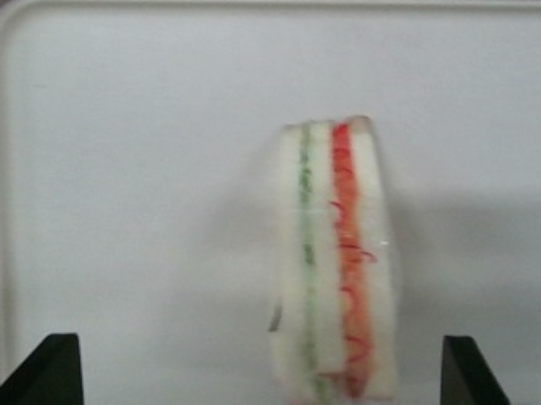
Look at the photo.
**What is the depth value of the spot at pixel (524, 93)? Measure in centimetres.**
31.7 centimeters

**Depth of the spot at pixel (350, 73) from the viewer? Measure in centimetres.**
32.2 centimeters

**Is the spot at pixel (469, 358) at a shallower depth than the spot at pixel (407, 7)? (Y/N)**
Y

